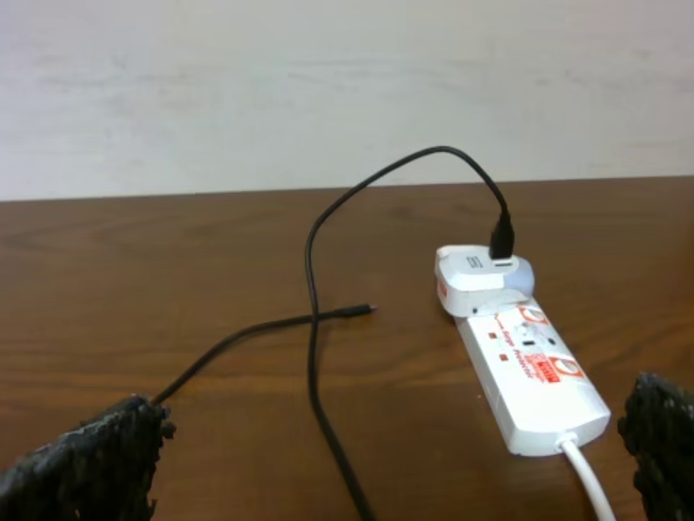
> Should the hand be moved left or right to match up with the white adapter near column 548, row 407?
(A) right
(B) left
A
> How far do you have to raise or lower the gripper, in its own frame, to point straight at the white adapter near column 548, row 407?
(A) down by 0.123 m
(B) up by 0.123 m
A
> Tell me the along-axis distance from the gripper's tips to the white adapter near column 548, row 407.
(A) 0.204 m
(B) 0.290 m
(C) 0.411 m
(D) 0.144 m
D
